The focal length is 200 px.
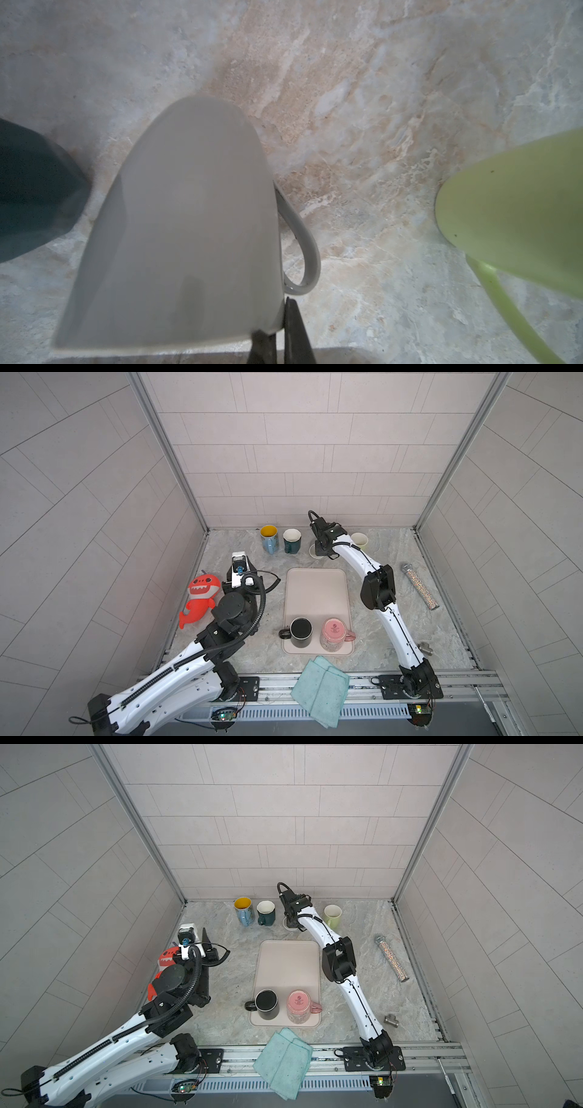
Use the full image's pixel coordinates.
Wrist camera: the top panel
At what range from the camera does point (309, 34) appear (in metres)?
0.16

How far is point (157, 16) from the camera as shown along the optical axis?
0.15 metres

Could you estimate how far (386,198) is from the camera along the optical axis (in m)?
0.16

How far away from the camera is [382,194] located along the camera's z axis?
0.531ft

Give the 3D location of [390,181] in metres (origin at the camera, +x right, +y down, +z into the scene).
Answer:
(0.087, -0.011, 0.163)

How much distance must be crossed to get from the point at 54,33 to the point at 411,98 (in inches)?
10.79

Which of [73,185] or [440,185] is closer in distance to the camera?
[73,185]

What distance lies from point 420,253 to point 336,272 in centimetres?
7.0

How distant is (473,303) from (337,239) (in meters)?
0.12

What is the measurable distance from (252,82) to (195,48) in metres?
0.05

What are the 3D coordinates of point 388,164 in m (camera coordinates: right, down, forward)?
(0.086, -0.024, 0.163)

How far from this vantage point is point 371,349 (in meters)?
0.16

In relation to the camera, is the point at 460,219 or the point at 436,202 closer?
the point at 460,219

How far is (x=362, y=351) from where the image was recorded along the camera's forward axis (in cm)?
15.7

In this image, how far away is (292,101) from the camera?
0.16 m

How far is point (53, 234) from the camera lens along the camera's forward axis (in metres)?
0.12

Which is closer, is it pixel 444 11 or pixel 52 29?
pixel 52 29
